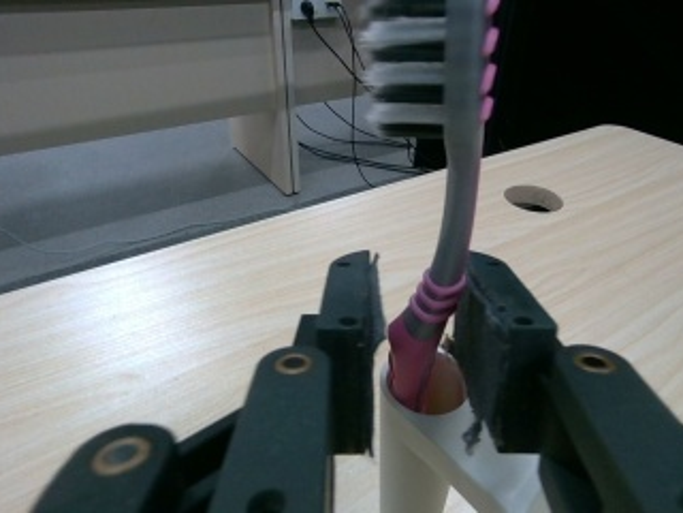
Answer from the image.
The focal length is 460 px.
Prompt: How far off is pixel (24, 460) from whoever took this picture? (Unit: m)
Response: 0.20

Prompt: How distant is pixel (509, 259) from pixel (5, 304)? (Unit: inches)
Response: 12

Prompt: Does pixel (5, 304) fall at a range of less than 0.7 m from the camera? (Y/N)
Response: Y

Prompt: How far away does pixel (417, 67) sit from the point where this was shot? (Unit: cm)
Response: 7

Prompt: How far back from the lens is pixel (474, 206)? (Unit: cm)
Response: 7

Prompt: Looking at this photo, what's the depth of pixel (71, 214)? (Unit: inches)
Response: 64

